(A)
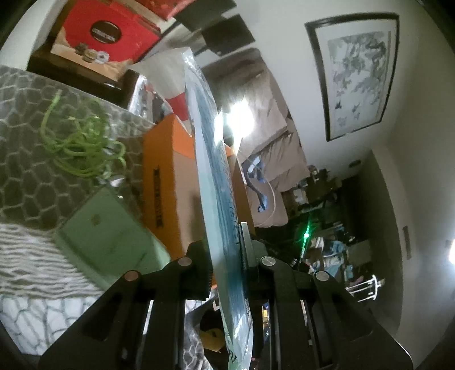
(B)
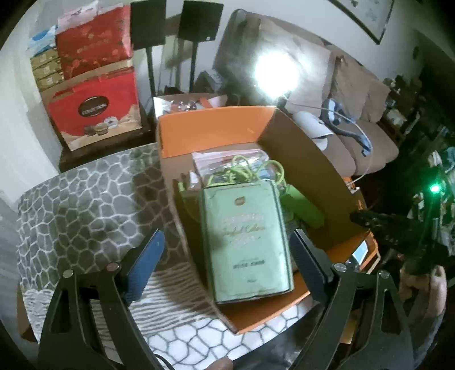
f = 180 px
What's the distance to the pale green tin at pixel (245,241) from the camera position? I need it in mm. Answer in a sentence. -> The depth is 165 mm.
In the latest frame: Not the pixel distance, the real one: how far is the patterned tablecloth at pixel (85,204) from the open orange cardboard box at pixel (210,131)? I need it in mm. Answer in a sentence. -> It's about 271 mm.
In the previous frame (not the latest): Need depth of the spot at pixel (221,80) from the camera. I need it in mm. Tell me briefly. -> 909 mm from the camera.
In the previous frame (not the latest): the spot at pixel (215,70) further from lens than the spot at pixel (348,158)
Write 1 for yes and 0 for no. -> 0
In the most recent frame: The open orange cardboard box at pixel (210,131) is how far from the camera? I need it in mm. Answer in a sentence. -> It's 317 mm away.
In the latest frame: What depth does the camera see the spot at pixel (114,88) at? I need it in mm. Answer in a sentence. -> The depth is 420 mm.
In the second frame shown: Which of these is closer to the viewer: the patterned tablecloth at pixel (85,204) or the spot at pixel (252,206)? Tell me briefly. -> The spot at pixel (252,206), I think.
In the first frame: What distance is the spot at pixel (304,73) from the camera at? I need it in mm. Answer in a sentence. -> It's 1049 mm away.
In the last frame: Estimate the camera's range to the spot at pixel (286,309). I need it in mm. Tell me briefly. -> Around 128 mm.
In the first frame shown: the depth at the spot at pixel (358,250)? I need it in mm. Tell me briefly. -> Maybe 3339 mm.
